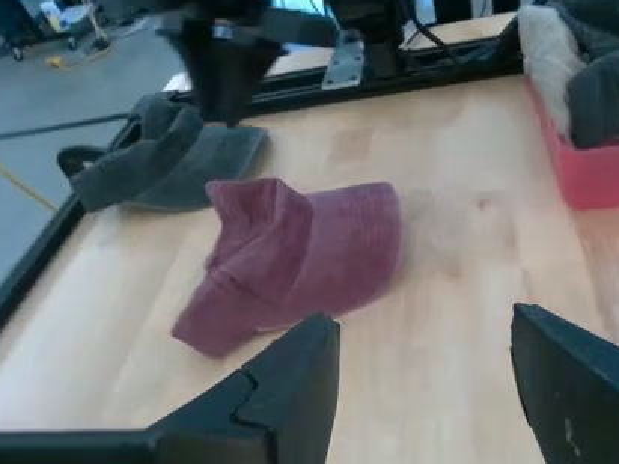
Input: Depth to the spot at pixel (458, 332), please.
Output: Approx. 0.345 metres
Input: Is the camera closer to the spot at pixel (511, 416) than to the spot at pixel (595, 253)?
Output: Yes
Input: farther from camera: the spot at pixel (116, 198) or the spot at pixel (222, 276)?
Output: The spot at pixel (116, 198)
Input: Give me the range from the camera to the spot at pixel (612, 83).
Output: Approx. 0.352 metres
Input: what is distance of the spot at pixel (113, 18) to the camera
Output: Approx. 4.570 metres
